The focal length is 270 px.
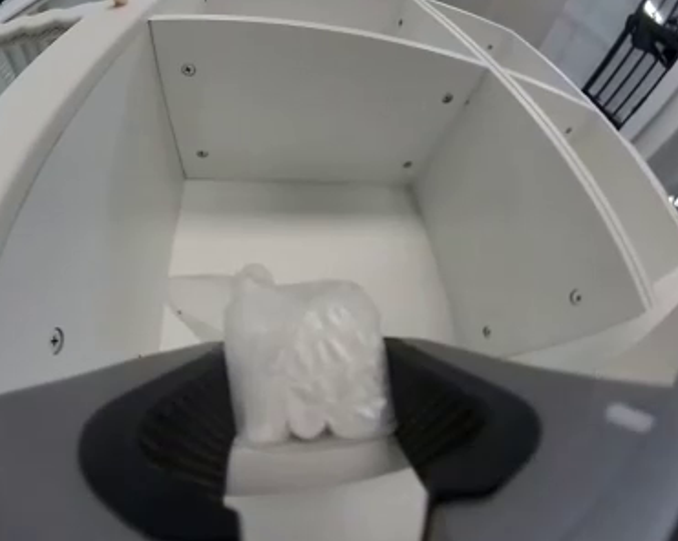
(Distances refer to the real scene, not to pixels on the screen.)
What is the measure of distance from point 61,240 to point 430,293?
415mm

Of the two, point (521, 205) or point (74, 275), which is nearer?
point (74, 275)

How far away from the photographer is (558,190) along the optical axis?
227 mm

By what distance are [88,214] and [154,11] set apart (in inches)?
8.46

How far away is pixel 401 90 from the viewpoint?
0.284 metres

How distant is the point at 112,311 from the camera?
177 mm

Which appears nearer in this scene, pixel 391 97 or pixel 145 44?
pixel 145 44

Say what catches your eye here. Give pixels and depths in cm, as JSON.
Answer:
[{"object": "white shelf", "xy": [293, 233], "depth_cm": 38.4}]

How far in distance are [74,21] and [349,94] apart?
1.008 ft

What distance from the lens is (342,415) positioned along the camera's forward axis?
9.2cm

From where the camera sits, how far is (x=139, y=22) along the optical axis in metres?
0.137

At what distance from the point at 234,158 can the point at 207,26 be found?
0.186 meters

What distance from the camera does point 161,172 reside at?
0.263 meters

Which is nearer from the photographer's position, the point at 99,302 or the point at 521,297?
the point at 99,302

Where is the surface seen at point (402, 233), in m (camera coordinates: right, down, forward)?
(0.102, -0.057, 0.435)

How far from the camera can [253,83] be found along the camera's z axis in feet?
0.795

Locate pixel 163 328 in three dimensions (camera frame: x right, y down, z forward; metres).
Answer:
(-0.202, 0.076, 0.292)

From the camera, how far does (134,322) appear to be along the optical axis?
0.218 m
